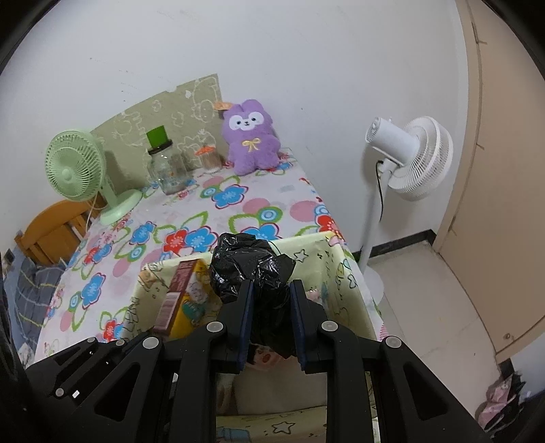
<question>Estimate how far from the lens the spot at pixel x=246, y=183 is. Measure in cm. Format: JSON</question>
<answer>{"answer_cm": 48.3}</answer>
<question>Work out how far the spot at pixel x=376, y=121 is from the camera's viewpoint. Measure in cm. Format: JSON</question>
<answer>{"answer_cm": 49.2}</answer>
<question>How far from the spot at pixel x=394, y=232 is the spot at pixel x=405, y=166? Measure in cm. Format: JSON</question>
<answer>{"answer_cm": 60.8}</answer>
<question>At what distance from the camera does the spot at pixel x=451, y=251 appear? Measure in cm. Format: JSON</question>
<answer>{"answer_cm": 88.7}</answer>
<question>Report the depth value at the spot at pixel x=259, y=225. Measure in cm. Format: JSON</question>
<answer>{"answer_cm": 35.9}</answer>
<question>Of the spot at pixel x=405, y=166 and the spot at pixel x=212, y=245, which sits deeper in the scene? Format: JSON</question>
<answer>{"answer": "spot at pixel x=405, y=166"}</answer>
